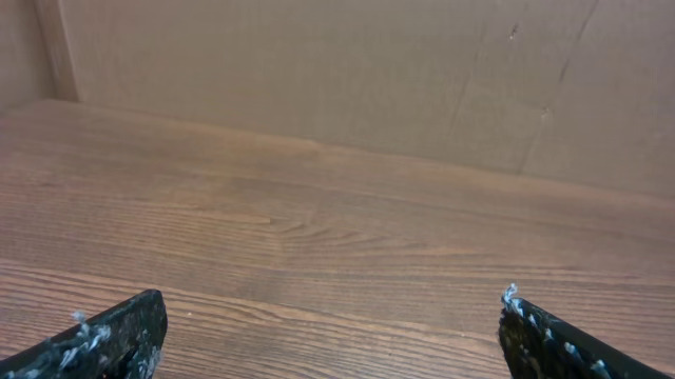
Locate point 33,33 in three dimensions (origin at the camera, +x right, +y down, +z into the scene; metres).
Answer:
(-0.516, -0.266, 0.575)

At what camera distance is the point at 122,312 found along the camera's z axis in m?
0.077

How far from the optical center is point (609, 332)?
0.325m

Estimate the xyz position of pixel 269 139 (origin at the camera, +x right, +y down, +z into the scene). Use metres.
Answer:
(-0.121, -0.089, 0.600)

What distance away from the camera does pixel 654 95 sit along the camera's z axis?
547mm

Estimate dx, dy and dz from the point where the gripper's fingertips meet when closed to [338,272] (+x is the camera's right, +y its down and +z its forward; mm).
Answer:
(0, 49, 248)

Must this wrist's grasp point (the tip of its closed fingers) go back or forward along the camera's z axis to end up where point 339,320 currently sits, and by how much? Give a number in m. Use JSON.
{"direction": "forward", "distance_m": 0.200}

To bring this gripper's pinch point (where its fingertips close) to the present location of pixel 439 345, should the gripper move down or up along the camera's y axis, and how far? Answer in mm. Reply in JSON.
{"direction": "down", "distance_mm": 97}

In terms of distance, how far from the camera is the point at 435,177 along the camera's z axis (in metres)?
0.562

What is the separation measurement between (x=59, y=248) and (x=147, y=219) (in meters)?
0.079

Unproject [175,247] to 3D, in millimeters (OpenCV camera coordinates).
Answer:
(-163, 58, 342)

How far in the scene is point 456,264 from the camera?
379mm

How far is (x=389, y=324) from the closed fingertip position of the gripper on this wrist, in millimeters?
224

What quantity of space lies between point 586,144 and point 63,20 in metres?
0.913

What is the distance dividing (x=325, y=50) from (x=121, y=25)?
33.9 cm

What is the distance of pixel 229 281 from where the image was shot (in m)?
0.314

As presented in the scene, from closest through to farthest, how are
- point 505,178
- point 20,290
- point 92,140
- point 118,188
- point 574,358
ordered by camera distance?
point 574,358 → point 20,290 → point 118,188 → point 92,140 → point 505,178

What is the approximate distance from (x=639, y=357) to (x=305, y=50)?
0.557 m

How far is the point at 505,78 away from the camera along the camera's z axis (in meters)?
0.552

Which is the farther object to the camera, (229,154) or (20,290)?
(229,154)

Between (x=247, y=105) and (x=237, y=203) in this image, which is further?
(x=247, y=105)

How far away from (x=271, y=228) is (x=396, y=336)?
7.04 inches

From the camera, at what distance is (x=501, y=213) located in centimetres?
49.3

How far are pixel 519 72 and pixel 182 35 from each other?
1.804 feet

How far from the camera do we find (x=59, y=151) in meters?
0.470

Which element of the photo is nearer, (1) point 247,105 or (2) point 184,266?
(2) point 184,266

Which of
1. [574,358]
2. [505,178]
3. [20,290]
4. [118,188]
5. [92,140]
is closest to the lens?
[574,358]
